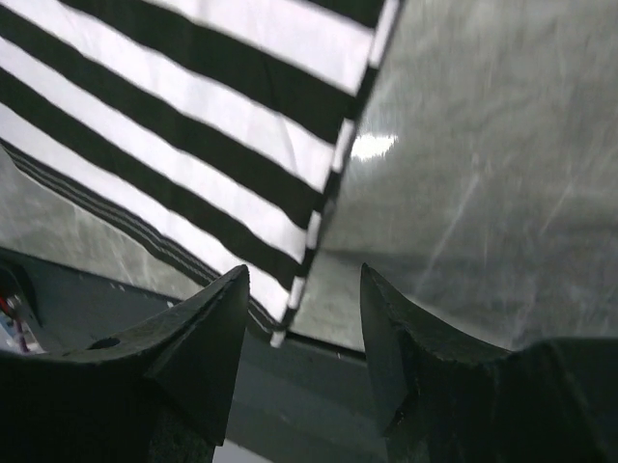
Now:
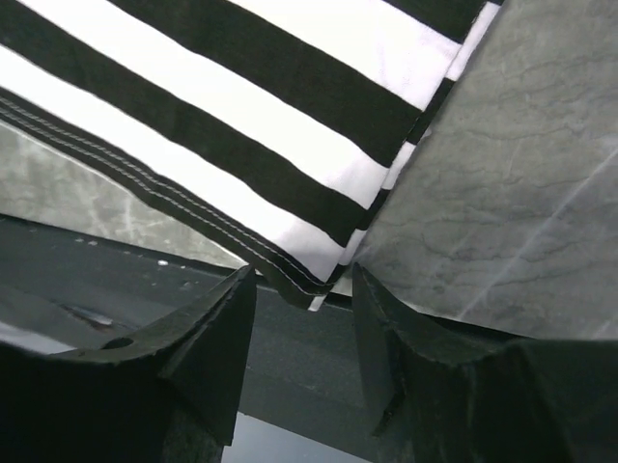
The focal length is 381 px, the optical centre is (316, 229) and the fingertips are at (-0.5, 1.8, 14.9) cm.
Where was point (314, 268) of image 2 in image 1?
[271, 309]
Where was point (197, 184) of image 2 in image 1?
[189, 244]
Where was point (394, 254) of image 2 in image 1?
[329, 298]
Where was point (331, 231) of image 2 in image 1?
[279, 278]
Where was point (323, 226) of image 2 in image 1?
[274, 274]
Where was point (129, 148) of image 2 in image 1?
[143, 215]
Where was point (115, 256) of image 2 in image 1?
[137, 299]
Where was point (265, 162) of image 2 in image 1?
[230, 226]
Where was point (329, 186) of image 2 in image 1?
[272, 244]
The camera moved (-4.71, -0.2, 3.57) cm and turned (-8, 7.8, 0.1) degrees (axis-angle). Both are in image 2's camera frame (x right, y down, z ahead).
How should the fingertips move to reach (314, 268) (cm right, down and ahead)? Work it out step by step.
In image 1: (271, 309)
Lens distortion: small
Without the rotation = (271, 309) rotated by (8, -7.8, -0.1) degrees = (219, 256)
Shift in x = 219 − 314 = -95 px
Pixels from centre = 219 − 316 = -97 px
Depth = (focal length × move right − pixels from centre × move ahead) ÷ shift = (381 × (-4.71) − (-97) × 3.57) ÷ (-95) = (-1794.51 − (-346.29)) ÷ (-95) = -1448.22 ÷ (-95) = 15.2 cm
Right of the camera = (x − centre x) × depth ÷ focal length = (314 − 316) × 15.2 ÷ 381 = -0.1 cm
Down from the camera = (y − centre y) × depth ÷ focal length = (268 − 229) × 15.2 ÷ 381 = 1.6 cm
Offset = (right, down, depth) − fingertips = (-0.1, 1.6, 15.2) − (-0.5, 1.8, 14.9) = (0.4, -0.2, 0.3) cm
Between the fingers? yes
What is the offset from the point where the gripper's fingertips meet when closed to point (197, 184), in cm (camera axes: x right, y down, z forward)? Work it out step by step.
In image 1: (189, 244)
Lens distortion: small
Without the rotation = (189, 244) rotated by (8, -7.8, -0.1) degrees = (127, 190)
Shift in x = 127 − 197 = -70 px
Pixels from centre = 127 − 316 = -189 px
Depth = (focal length × move right − pixels from centre × move ahead) ÷ shift = (381 × (-4.71) − (-189) × 3.57) ÷ (-70) = (-1794.51 − (-674.73)) ÷ (-70) = -1119.78 ÷ (-70) = 16.0 cm
Right of the camera = (x − centre x) × depth ÷ focal length = (197 − 316) × 16.0 ÷ 381 = -5.0 cm
Down from the camera = (y − centre y) × depth ÷ focal length = (184 − 229) × 16.0 ÷ 381 = -1.9 cm
Offset = (right, down, depth) − fingertips = (-5.0, -1.9, 16.0) − (-0.5, 1.8, 14.9) = (-4.5, -3.7, 1.1) cm
Between the fingers? no
